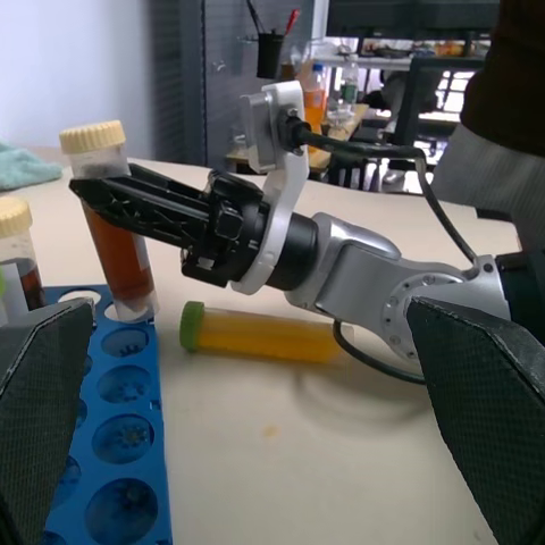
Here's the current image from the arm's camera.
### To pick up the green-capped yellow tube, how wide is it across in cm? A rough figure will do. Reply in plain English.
3 cm wide.

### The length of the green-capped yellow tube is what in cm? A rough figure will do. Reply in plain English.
Roughly 11 cm.

